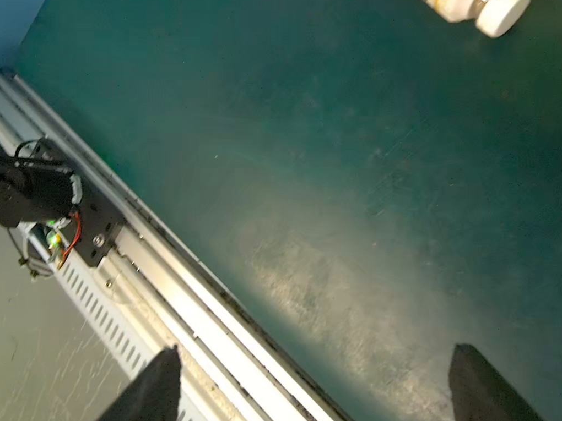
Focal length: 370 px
**Question:** Work out how far the spot at 49,393 is from the camera's viewpoint.
(A) 13.3 in
(B) 19.9 in
(C) 44.9 in
(D) 29.9 in
**Answer:** (B)

**Question:** Work out how far the spot at 341,382 is from the camera's viewpoint.
(A) 13.6 in
(B) 9.5 in
**Answer:** (A)

**Question:** Work out how far the spot at 45,252 is from the camera's viewpoint.
(A) 41.5 in
(B) 20.9 in
(C) 82.3 in
**Answer:** (B)

**Question:** Work out how far the spot at 149,340 is from the camera's viewpoint.
(A) 10.0 in
(B) 5.8 in
(C) 17.4 in
(D) 3.3 in
**Answer:** (C)

**Question:** Work out how far the spot at 497,15 is from the camera's viewpoint.
(A) 6.0 in
(B) 10.0 in
**Answer:** (B)

**Question:** Work out how far the spot at 364,235 is from the camera's viewpoint.
(A) 23.9 in
(B) 13.3 in
(C) 4.1 in
(D) 7.4 in
**Answer:** (B)

